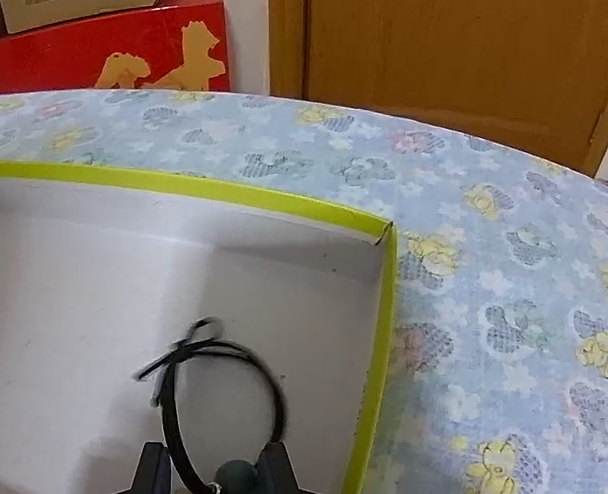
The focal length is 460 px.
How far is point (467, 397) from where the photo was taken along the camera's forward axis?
0.511ft

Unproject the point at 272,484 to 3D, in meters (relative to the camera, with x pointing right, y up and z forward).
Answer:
(-0.005, -0.051, 0.089)

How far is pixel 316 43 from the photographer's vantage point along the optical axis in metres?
0.828

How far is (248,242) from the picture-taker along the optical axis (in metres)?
0.188

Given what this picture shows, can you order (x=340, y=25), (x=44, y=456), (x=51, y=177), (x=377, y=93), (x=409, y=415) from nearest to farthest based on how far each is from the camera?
(x=44, y=456) → (x=409, y=415) → (x=51, y=177) → (x=340, y=25) → (x=377, y=93)

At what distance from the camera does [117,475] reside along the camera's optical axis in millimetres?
120

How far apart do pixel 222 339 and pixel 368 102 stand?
86.2 cm

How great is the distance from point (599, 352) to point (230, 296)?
16.9 cm

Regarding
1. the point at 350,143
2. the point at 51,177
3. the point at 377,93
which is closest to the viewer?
the point at 51,177

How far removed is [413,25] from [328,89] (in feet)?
0.734

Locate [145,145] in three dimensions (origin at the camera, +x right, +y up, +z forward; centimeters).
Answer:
(-9.0, 6.3, 25.8)

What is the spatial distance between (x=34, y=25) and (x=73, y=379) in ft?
2.242

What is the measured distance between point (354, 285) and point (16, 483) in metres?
0.146

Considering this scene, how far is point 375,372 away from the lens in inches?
5.08

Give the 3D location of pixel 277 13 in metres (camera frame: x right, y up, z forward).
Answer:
(-0.028, 0.446, 0.796)

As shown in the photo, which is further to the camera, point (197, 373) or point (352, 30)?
point (352, 30)

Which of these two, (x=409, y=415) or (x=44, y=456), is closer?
(x=44, y=456)

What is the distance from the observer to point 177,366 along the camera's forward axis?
150mm

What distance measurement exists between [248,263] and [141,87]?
2.065ft

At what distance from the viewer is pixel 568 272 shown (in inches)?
8.36

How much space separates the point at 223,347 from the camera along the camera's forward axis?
6.25 inches

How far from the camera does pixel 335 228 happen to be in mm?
175

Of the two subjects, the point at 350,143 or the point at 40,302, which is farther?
the point at 350,143
